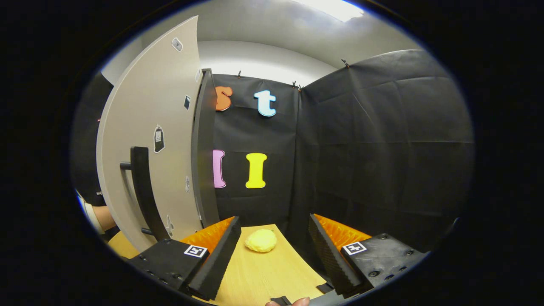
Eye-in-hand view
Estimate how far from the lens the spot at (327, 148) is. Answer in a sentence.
The z-distance from the camera to the spot at (327, 148) is 75.3 centimetres.
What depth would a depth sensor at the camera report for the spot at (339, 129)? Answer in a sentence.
The z-distance from the camera to the spot at (339, 129) is 67.0 centimetres.
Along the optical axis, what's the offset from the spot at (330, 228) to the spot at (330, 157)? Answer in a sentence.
The depth of the spot at (330, 157) exceeds that of the spot at (330, 228) by 63.8 centimetres.
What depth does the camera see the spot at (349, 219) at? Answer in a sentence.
In camera coordinates, the spot at (349, 219) has a depth of 58.5 centimetres.
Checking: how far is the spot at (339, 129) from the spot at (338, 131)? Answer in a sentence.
The segment joining the spot at (339, 129) and the spot at (338, 131) has a length of 1.5 centimetres.
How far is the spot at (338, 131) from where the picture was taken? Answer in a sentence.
The spot at (338, 131) is at a depth of 67.9 centimetres.
